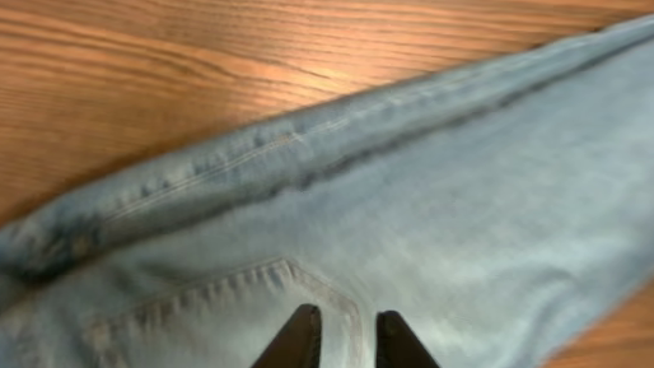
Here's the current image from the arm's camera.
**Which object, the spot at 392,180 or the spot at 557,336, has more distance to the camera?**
the spot at 557,336

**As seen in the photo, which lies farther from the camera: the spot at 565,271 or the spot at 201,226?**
the spot at 565,271

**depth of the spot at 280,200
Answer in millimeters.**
279 millimeters

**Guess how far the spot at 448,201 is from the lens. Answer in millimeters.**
300 millimeters

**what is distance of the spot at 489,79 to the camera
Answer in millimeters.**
288 millimeters

